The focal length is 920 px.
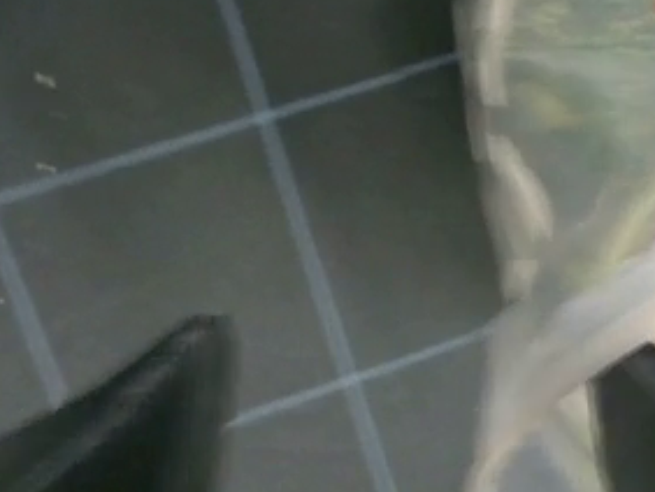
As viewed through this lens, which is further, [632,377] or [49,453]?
[632,377]

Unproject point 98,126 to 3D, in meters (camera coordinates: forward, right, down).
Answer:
(0.337, -0.081, -0.043)

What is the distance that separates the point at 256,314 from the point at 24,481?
0.892ft

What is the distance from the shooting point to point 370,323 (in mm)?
361

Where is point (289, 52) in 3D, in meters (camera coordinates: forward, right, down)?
(0.338, -0.013, -0.071)

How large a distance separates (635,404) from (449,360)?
0.824 feet

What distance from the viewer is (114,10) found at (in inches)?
12.98

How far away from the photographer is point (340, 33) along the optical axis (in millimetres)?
338

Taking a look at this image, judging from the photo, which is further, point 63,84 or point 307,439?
point 307,439

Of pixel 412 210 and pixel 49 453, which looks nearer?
pixel 49 453

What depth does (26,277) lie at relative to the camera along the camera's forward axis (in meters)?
0.345

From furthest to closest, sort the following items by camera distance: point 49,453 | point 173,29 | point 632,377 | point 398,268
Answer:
point 398,268
point 173,29
point 632,377
point 49,453

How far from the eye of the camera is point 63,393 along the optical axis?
1.163 ft

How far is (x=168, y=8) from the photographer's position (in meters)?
0.331

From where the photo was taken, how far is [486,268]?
36.1cm

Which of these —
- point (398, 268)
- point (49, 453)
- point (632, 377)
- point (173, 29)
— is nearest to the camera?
point (49, 453)

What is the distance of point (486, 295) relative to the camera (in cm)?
36.4

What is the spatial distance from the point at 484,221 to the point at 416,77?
6.3cm

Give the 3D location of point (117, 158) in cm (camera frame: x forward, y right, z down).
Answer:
(34.0, -7.5, -3.2)

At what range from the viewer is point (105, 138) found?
338mm

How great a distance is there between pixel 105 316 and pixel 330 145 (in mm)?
105

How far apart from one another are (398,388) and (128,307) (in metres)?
0.109

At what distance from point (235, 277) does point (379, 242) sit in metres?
0.056
